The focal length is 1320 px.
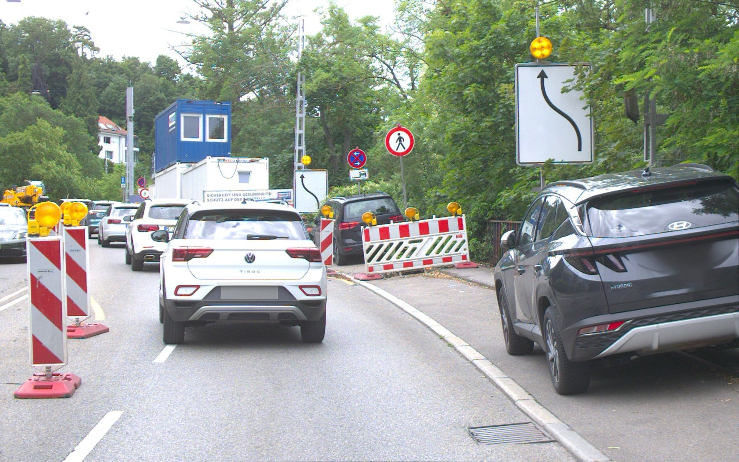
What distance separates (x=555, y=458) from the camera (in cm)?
816

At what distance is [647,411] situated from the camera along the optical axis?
31.1 feet

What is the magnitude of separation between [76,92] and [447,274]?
1544 cm

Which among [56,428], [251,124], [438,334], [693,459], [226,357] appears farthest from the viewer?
[251,124]

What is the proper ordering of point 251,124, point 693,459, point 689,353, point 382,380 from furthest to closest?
point 251,124 > point 382,380 > point 689,353 > point 693,459

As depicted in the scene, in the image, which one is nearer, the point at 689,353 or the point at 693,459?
the point at 693,459

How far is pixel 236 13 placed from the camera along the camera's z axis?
60506 mm

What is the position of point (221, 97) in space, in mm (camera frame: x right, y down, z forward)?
(-7707, -6789, 69830)

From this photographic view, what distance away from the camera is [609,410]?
9701 millimetres

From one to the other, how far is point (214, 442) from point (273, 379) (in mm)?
2961

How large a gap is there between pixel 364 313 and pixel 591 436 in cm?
1040

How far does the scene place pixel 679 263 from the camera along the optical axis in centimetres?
955

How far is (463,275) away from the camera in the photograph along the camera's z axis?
2471 cm

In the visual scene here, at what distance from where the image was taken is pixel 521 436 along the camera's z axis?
910 cm

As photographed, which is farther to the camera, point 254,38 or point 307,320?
point 254,38

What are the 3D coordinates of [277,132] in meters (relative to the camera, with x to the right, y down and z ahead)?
(-4.03, -4.21, 59.50)

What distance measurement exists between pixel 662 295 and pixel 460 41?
1964cm

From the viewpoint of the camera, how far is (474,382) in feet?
37.9

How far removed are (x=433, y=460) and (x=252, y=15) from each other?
54.2 meters

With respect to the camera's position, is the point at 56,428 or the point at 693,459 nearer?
the point at 693,459

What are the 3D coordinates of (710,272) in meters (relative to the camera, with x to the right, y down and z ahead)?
(2.47, 0.33, 9.47)

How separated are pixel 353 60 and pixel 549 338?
45.1 m

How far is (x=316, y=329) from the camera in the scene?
13.8m
